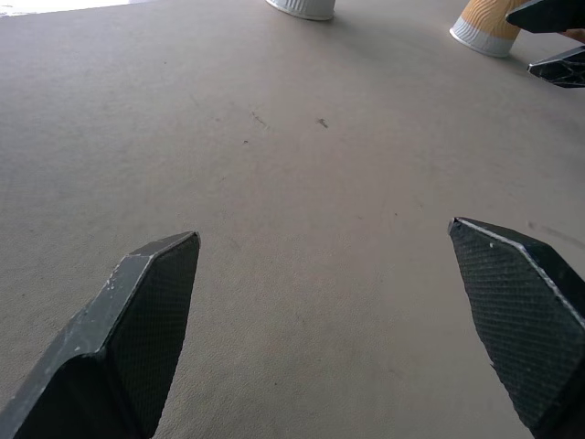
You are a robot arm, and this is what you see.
The range from the camera to the spot at pixel x=183, y=209 is 0.140 meters.
Weighing the spot at pixel x=315, y=344 against the spot at pixel x=220, y=179 for camera distance, the nearer is the spot at pixel x=315, y=344.
In this image, the depth of the spot at pixel x=505, y=116 is roughly 0.288 meters.
The distance between the lens and the spot at pixel x=179, y=190 is 0.146 meters.
